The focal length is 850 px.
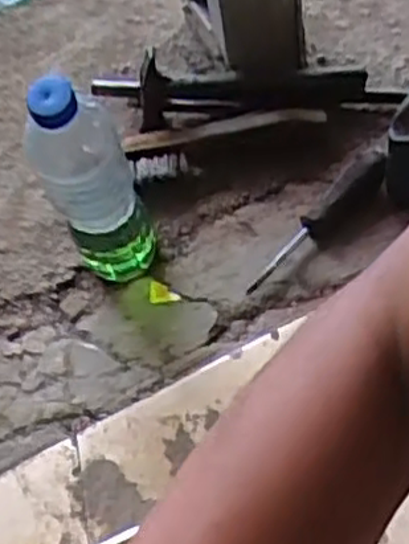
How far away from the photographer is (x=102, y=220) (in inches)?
25.64

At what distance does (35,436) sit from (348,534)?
43.3 cm

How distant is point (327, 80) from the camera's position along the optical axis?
2.549ft

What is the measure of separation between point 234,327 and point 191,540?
43.3cm

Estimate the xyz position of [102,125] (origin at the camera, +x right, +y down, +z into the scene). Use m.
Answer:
(-0.069, -0.099, 0.603)

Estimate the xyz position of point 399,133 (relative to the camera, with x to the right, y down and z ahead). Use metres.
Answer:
(0.150, -0.106, 0.665)

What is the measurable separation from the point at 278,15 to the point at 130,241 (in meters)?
0.246

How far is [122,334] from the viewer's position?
0.722 meters

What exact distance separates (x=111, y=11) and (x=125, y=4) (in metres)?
0.015

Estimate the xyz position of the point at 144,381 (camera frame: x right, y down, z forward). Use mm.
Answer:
(-48, 90, 692)

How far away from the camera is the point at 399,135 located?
0.666 m

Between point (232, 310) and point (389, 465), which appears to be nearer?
point (389, 465)

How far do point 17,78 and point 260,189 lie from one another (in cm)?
29.6

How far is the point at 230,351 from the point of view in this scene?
0.693 metres

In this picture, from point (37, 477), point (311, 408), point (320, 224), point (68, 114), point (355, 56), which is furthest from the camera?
point (355, 56)

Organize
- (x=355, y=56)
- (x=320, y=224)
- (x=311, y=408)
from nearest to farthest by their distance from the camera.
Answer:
(x=311, y=408), (x=320, y=224), (x=355, y=56)

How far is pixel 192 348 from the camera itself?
0.702 m

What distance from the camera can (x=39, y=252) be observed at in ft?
2.566

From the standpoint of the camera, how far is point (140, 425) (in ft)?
2.198

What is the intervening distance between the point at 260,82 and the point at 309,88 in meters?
0.044

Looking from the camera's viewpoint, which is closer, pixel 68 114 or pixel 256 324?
pixel 68 114

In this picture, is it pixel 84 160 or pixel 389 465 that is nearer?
pixel 389 465

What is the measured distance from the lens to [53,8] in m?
0.945
